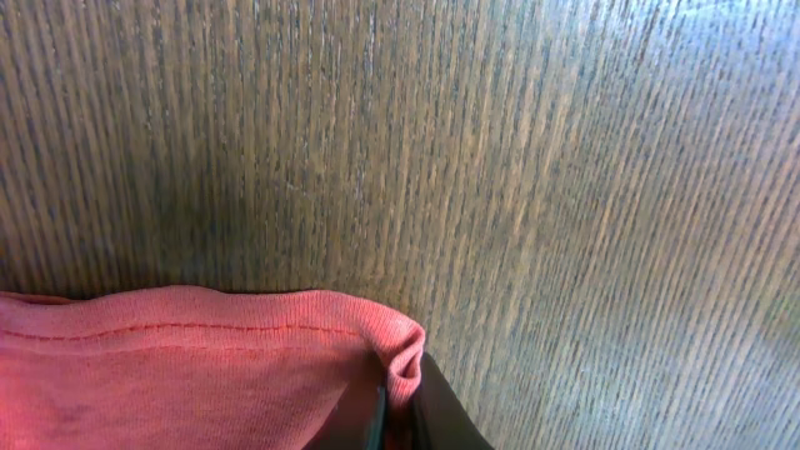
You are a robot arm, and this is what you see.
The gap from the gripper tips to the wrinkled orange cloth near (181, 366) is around 4.8 centimeters.
